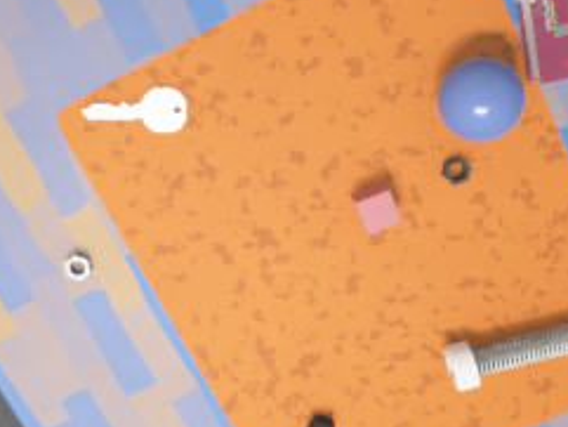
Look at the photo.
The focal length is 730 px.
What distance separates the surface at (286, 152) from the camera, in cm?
38.4 centimetres
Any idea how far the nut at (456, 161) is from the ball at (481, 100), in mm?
49 millimetres
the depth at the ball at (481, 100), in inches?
13.4 inches
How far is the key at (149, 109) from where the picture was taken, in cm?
37.1 centimetres
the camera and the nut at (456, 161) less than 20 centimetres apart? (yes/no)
No
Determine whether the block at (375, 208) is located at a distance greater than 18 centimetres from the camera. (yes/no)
Yes
